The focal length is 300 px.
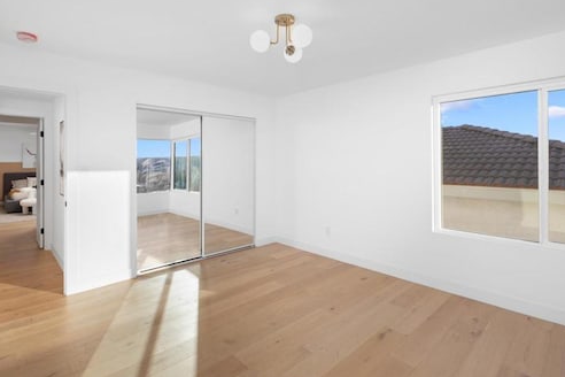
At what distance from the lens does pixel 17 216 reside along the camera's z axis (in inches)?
295

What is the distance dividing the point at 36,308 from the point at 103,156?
1.60 metres

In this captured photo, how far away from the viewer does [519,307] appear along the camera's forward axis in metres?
2.82

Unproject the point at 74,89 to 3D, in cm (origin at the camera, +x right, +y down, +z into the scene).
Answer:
(-221, -106, 317)

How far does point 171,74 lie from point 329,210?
2.83m

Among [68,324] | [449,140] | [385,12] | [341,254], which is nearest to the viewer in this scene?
[385,12]

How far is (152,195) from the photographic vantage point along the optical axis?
558cm

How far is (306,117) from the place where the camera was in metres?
4.68

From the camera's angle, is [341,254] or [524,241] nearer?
[524,241]

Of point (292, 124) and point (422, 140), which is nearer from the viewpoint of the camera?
point (422, 140)

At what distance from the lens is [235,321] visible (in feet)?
8.89

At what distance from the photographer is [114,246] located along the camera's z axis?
3521 millimetres

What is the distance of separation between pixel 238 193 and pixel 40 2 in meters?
3.63

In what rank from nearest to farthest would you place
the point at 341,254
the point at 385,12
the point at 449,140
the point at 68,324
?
the point at 385,12 < the point at 68,324 < the point at 449,140 < the point at 341,254

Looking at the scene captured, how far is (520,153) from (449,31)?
1.41m

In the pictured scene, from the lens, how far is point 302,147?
4763 millimetres

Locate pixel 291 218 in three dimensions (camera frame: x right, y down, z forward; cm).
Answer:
(15, 49, 504)

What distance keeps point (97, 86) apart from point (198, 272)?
2.48 meters

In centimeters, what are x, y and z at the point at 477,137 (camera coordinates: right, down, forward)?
(210, -56, 320)

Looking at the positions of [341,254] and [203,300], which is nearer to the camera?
[203,300]

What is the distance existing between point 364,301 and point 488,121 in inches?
89.5

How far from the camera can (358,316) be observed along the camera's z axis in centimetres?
279

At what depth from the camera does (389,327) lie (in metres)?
2.62
